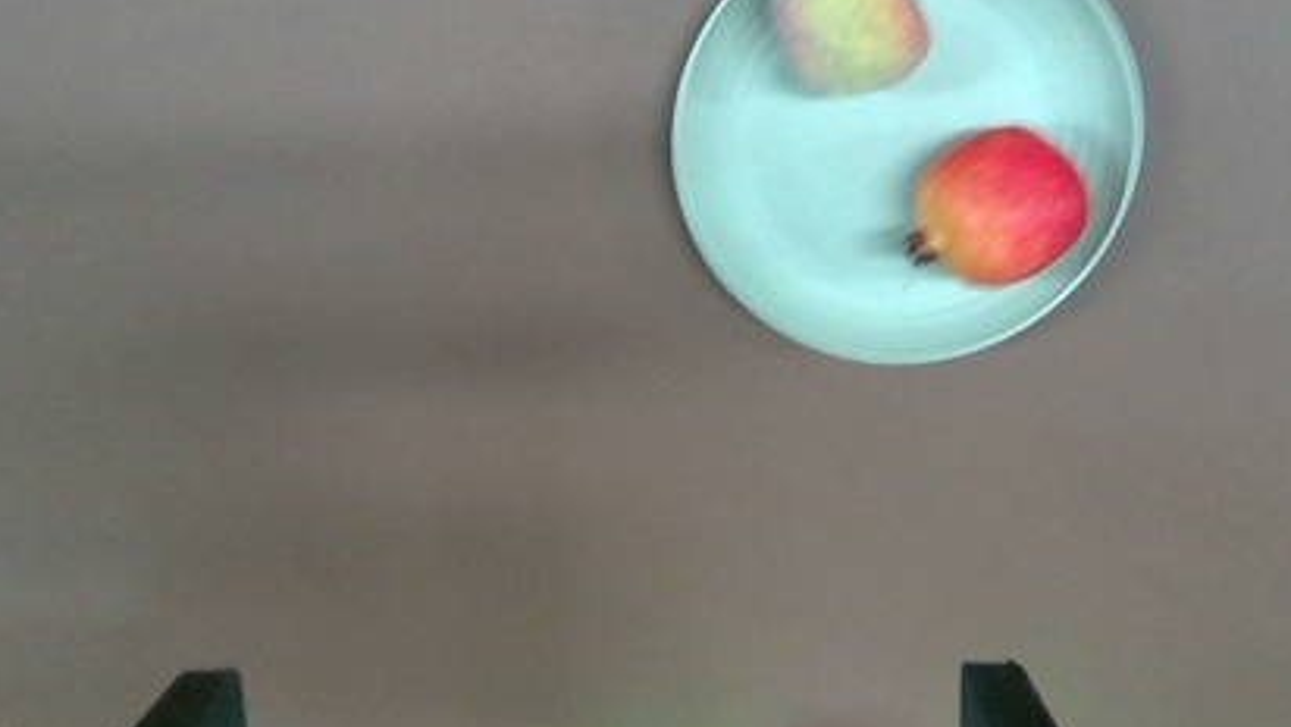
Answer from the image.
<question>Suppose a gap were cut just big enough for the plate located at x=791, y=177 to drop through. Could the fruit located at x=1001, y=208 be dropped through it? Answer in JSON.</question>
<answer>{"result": "yes"}</answer>
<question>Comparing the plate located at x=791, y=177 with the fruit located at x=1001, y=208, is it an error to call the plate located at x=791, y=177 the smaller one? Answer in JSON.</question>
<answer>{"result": "yes"}</answer>
